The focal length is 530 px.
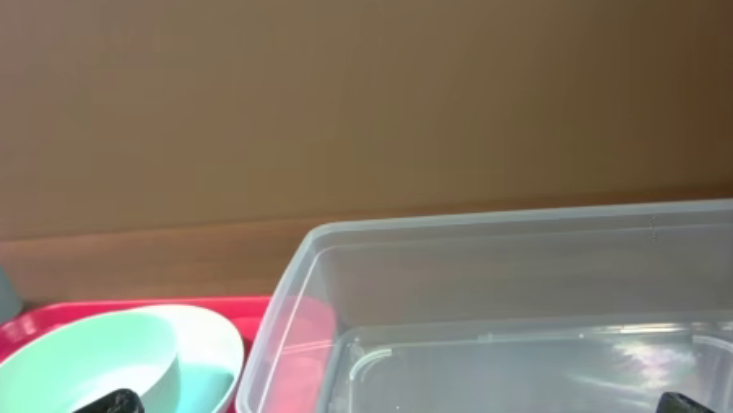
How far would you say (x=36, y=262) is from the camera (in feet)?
2.000

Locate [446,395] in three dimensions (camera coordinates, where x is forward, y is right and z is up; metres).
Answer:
(0.336, 0.052, -0.123)

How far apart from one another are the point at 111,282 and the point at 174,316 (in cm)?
16.1

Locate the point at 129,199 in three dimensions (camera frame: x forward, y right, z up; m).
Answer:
(0.648, -0.282, 0.008)

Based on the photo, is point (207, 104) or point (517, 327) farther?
point (207, 104)

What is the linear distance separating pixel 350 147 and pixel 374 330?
26.5 cm

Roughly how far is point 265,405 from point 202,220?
455 mm

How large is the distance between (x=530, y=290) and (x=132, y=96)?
0.473m

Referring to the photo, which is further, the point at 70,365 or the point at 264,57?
the point at 264,57

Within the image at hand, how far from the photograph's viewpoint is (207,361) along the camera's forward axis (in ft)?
1.251

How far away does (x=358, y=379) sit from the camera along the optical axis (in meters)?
0.362

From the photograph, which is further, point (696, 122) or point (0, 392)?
point (696, 122)

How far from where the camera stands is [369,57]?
55.6cm

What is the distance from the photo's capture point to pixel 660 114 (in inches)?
21.79

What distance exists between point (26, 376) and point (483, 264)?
1.026 ft

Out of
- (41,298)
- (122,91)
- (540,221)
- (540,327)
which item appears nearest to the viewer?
(540,221)

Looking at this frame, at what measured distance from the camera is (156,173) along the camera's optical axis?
63.1 centimetres

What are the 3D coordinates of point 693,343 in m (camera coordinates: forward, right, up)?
(0.339, 0.221, -0.093)

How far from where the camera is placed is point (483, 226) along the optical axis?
0.340 meters

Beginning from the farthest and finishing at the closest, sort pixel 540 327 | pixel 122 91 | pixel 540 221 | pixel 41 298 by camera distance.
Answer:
pixel 122 91
pixel 41 298
pixel 540 327
pixel 540 221

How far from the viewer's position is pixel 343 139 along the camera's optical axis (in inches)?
23.43

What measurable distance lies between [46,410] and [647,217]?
41.3 centimetres

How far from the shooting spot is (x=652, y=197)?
0.575 metres
